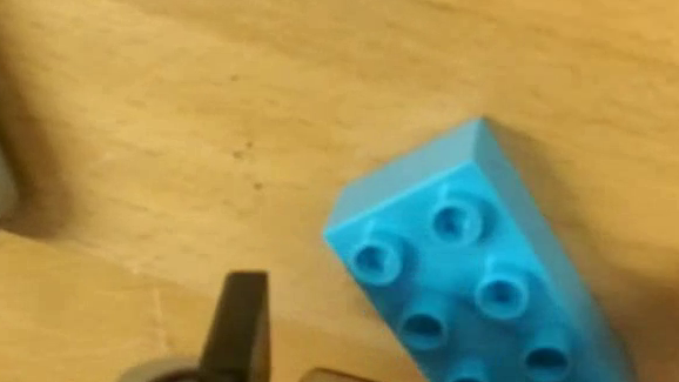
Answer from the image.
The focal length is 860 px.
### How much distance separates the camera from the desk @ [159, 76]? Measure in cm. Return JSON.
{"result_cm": 16.8}

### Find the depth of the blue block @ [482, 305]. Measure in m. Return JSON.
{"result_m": 0.147}

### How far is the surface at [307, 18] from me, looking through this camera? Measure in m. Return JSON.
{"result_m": 0.157}

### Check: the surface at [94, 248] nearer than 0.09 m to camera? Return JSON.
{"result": false}

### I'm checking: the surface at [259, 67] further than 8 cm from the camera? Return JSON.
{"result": true}

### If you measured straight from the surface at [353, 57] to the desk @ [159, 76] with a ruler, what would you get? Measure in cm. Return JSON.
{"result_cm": 3.8}

